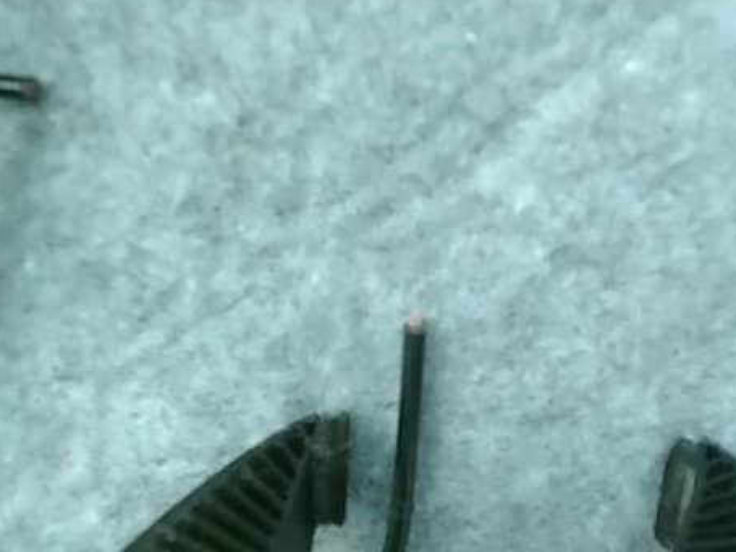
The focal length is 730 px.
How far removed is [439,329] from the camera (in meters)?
0.108

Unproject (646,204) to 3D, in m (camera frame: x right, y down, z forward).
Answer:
(0.038, -0.010, 0.099)

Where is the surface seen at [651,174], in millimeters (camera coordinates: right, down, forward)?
(38, -14, 98)

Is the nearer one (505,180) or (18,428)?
(505,180)

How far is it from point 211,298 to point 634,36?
0.228 ft

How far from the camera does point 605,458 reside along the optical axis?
11.1cm

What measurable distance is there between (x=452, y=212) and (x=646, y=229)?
0.027 metres

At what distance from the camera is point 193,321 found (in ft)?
0.370

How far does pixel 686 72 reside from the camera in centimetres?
9.4

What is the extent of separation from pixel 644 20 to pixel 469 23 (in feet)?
0.073

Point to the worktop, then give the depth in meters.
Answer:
(594, 148), 0.098 meters

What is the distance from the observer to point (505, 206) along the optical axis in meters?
0.102

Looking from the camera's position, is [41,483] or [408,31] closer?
[408,31]

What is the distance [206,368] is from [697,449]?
7.5 centimetres

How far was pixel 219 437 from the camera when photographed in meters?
0.118

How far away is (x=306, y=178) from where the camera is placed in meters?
0.104

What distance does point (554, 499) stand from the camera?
114 mm
